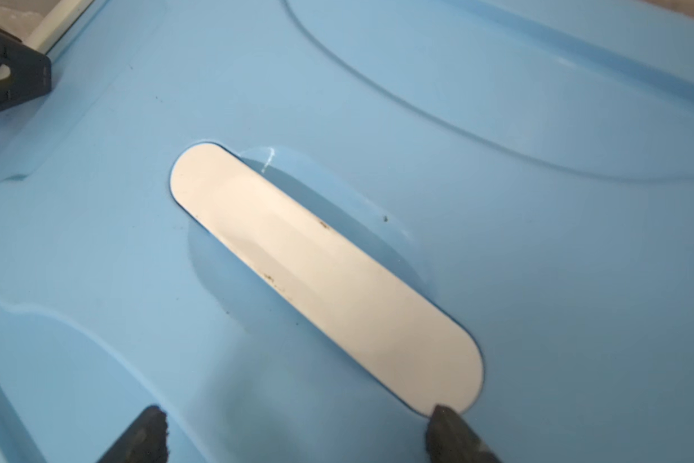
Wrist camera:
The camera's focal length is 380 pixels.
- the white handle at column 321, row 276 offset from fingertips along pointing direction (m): 0.03
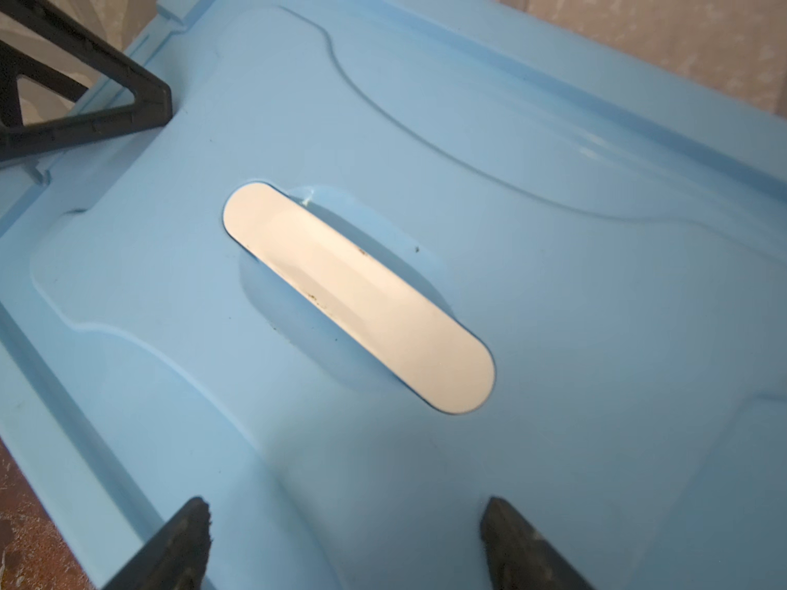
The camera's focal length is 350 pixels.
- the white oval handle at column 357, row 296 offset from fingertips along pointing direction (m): 0.04
